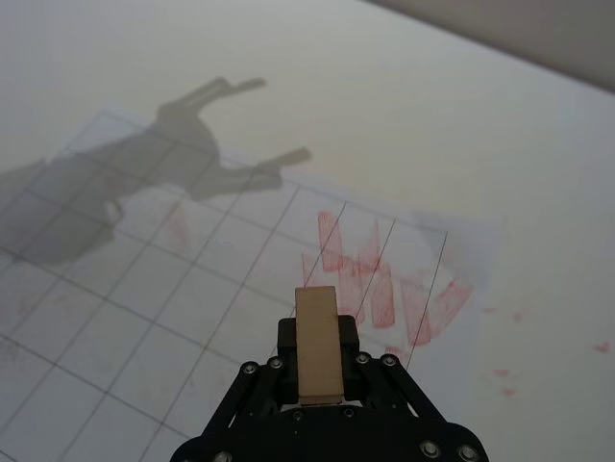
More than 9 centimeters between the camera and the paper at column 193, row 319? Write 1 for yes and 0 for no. 1
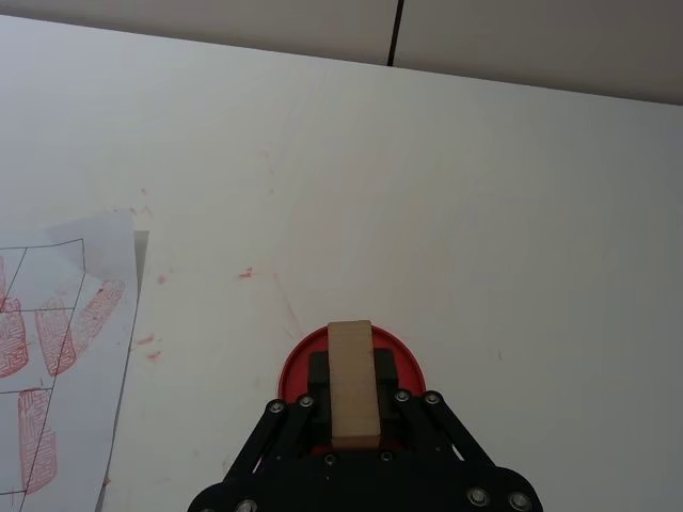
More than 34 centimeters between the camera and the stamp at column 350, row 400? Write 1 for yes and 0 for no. 0
